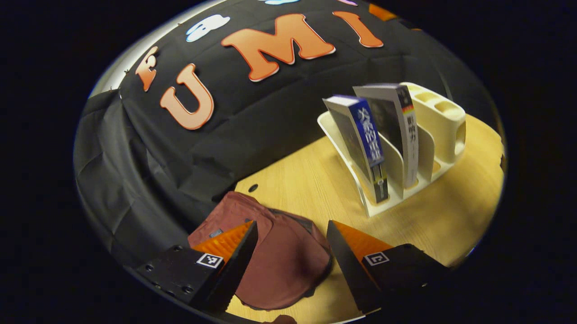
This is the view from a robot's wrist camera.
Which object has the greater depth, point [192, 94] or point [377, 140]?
Point [192, 94].
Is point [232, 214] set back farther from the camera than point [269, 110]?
No.
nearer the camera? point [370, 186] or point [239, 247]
Point [239, 247].
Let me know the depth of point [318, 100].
Approximately 0.532 m.
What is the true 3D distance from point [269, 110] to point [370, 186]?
Approximately 0.477 m.
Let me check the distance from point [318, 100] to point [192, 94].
Approximately 0.550 m.
